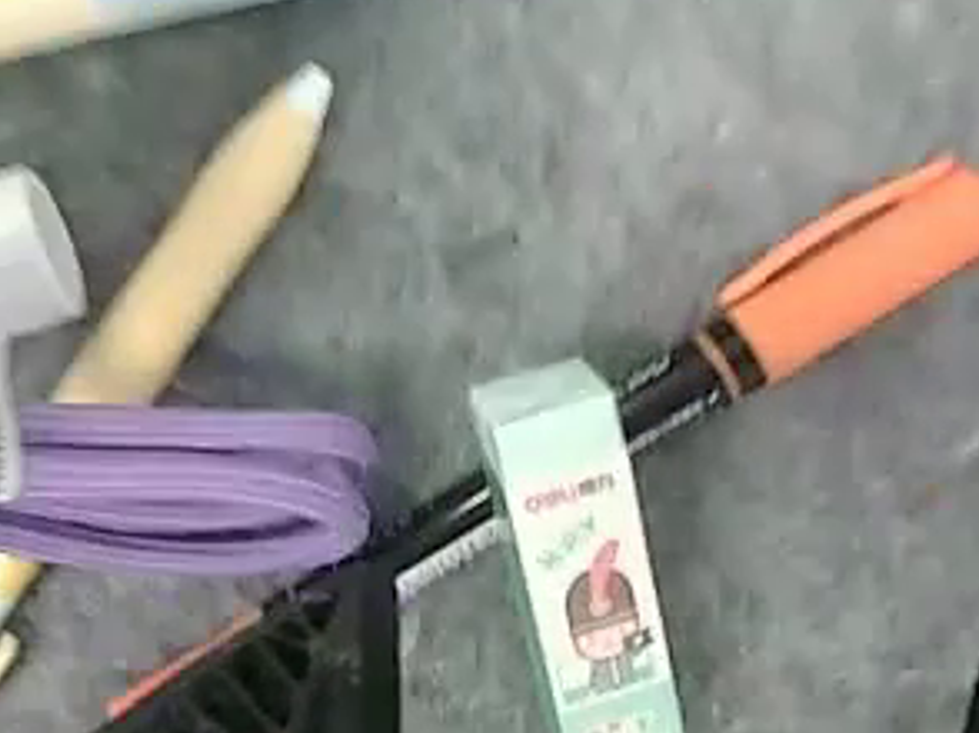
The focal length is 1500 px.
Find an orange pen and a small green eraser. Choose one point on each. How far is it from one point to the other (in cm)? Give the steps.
Orange pen: pixel (894, 241), depth ≈ 21.0 cm
Small green eraser: pixel (547, 424), depth ≈ 18.9 cm
Difference in the image plane ≈ 5.5 cm
Depth difference = 21.0 − 18.9 = 2.1 cm
Straight-line distance = √(difference in the image plane² + depth difference²) = √(5.5² + 2.1²) = 5.9 cm
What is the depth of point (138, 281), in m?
0.199
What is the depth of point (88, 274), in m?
0.205
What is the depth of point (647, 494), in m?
0.214
